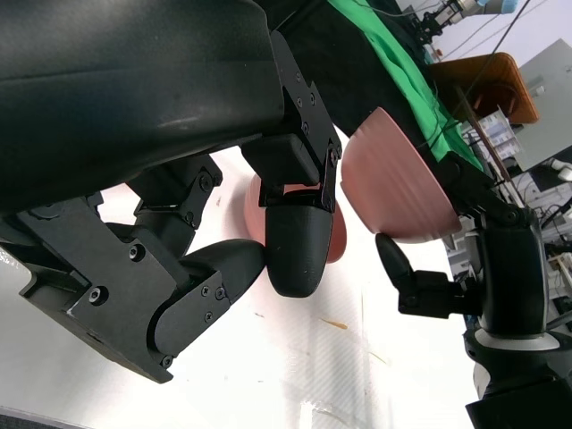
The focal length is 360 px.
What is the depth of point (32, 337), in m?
0.187
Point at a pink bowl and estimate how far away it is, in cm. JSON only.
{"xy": [394, 192], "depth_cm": 24.8}
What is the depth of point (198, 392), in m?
0.240
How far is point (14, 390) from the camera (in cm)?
17.3
